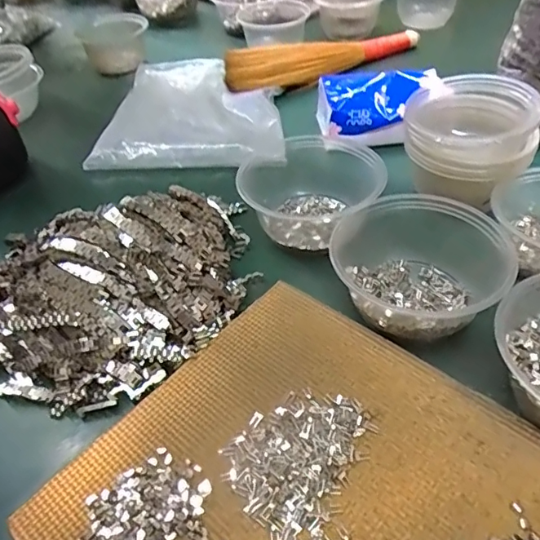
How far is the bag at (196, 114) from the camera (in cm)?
67.8
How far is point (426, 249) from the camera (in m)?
0.387
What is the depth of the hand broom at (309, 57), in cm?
72.9
